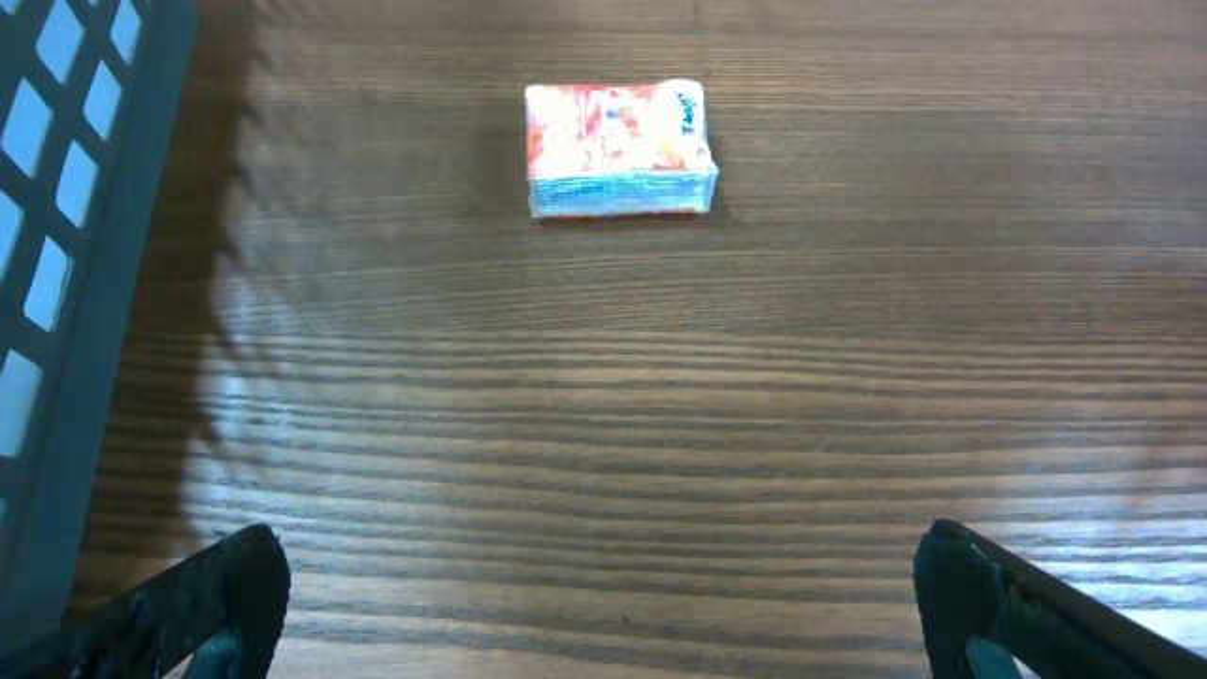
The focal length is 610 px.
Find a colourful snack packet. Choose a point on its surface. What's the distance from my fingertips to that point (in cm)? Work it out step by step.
Where the fingertips would meet: at (600, 557), depth ≈ 9.5 cm
Colourful snack packet: at (617, 142), depth ≈ 23.7 cm
Ahead = object depth - fingertip depth = 23.7 - 9.5 = 14.2 cm
Right of the fingertips ≈ 0.5 cm
Down from the fingertips ≈ -11.1 cm
Total distance = sqrt(ahead^2 + right^2 + down^2) = sqrt(14.2^2 + 0.5^2 + (-11.1)^2) = 18.0 cm
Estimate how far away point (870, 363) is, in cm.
23.4
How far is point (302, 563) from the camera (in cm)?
19.5
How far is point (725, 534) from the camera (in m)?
0.205
